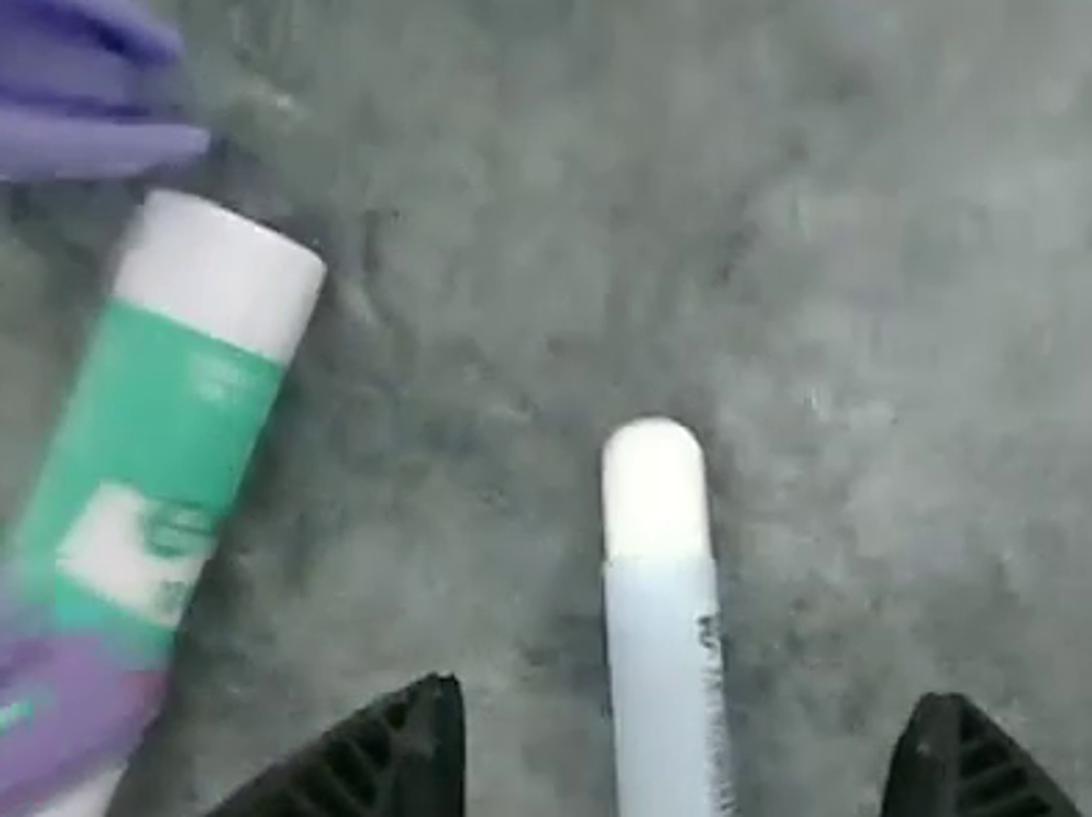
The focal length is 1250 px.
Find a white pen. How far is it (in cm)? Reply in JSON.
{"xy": [661, 602], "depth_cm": 13.7}
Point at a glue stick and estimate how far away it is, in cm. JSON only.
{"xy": [159, 488], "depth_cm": 13.9}
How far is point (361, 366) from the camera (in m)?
0.154
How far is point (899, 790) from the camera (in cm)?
12.2
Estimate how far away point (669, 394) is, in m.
0.151
